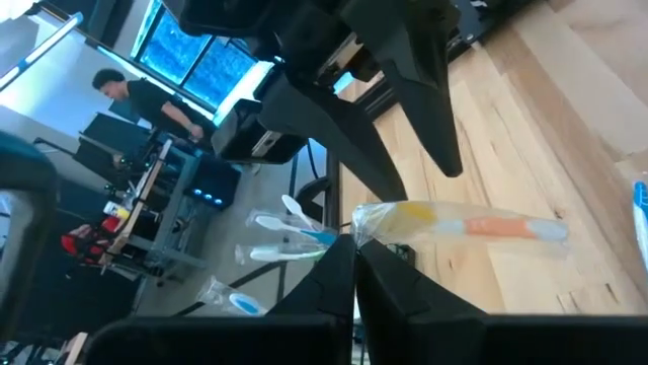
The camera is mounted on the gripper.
Query: Straight-line distance, the spot at (x=86, y=166) to the spot at (x=62, y=298), in centimeters? Number only.
Result: 133.2
Query: Work out how far the spot at (x=86, y=166) is from the camera's viewpoint. (Unit: centimeters) Number only.
Result: 345.0
Query: the spot at (x=479, y=252) or the spot at (x=62, y=298) nearer to camera
Result: spot at (x=479, y=252)
Query: How do the spot at (x=500, y=253) and the spot at (x=122, y=17) compare, which is closer to the camera?
Result: spot at (x=500, y=253)
